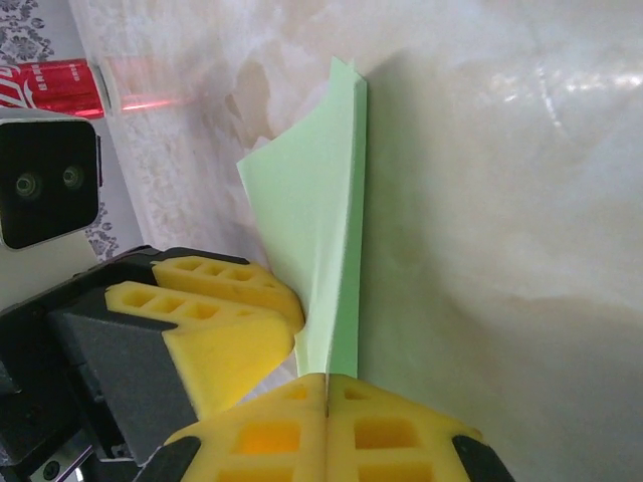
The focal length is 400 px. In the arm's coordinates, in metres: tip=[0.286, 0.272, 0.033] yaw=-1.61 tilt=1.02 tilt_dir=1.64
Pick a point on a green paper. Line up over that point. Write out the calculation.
Green paper: pixel (302, 180)
Spot straight below the gripper: (398, 355)
Error right in the picture ≈ -0.044 m
Error up in the picture ≈ 0.034 m
Picture right, in the arm's axes = (cos(yaw), sin(yaw)) = (cos(-1.61), sin(-1.61)) = (-0.039, -0.999)
Picture up, in the arm's axes = (-sin(yaw), cos(yaw)) = (0.999, -0.039)
Move = error right · picture right + error up · picture up = -0.044 · (-0.039, -0.999) + 0.034 · (0.999, -0.039) = (0.036, 0.043) m
Target = tip + move = (0.286, 0.272) + (0.036, 0.043) = (0.322, 0.315) m
Distance to move = √(0.036² + 0.043²) = 0.056 m
Lined up before the move (within 0.02 m)? 0.056 ≥ 0.02, so no
